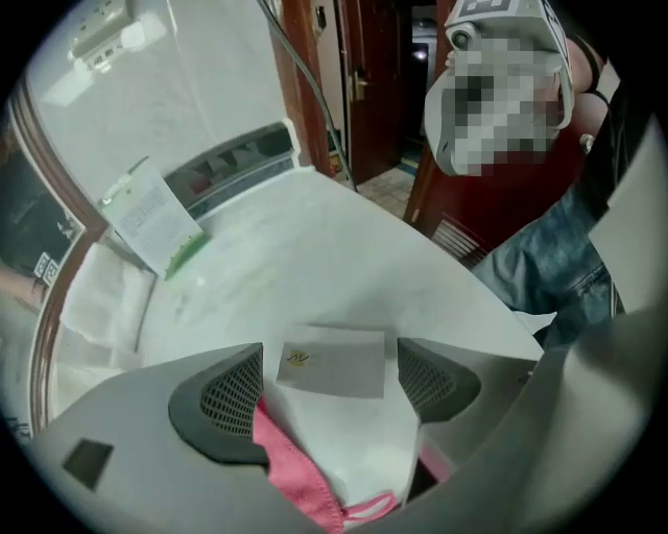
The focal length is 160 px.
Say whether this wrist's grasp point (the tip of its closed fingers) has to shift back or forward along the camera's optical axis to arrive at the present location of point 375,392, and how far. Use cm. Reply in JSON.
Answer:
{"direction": "back", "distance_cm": 3.5}

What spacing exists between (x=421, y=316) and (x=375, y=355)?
59 millimetres

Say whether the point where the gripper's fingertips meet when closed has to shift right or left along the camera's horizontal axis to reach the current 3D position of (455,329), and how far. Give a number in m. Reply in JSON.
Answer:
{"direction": "right", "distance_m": 0.100}

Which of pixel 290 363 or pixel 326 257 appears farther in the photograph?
pixel 326 257

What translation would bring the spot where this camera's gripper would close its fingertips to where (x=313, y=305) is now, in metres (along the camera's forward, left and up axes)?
(0.025, 0.022, 0.017)

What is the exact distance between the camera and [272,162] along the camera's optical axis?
0.249 m

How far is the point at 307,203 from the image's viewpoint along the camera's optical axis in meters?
0.220

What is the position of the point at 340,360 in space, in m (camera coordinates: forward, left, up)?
(0.089, -0.007, -0.060)

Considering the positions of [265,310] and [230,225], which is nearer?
[265,310]

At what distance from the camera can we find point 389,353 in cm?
10.6

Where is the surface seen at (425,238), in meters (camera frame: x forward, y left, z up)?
(0.165, -0.111, 0.029)

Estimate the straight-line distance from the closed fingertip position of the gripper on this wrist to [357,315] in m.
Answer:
0.024

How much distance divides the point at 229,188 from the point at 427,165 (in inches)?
34.63

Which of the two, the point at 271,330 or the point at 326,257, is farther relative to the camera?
the point at 326,257

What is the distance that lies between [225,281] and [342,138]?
174.3 cm

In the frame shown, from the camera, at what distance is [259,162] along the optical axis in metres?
0.235

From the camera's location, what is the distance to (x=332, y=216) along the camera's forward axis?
198 mm

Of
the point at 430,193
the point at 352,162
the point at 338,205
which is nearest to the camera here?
the point at 338,205

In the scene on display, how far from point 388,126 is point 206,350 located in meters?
2.114

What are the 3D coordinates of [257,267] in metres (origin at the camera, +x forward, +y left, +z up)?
(0.163, 0.079, -0.004)

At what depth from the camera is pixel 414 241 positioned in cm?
16.4

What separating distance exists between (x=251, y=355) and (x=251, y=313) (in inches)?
2.84

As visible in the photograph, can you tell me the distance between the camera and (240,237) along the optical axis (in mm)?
195

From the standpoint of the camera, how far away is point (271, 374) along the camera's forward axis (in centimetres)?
10.4

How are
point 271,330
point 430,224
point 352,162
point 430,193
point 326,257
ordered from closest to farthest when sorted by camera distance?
point 271,330 → point 326,257 → point 430,193 → point 430,224 → point 352,162

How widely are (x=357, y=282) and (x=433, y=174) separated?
857mm

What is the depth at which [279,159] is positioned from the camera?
0.826 ft
